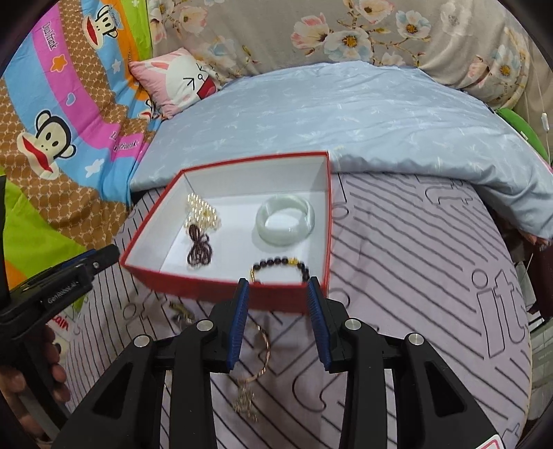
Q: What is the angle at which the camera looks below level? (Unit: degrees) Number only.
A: 47
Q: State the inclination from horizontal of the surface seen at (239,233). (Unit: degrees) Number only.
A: 2
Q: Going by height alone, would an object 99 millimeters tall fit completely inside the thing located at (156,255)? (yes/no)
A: No.
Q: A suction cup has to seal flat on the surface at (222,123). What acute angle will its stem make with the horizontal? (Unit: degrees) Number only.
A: 88
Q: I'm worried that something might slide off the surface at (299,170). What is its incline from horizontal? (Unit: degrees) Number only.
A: 87
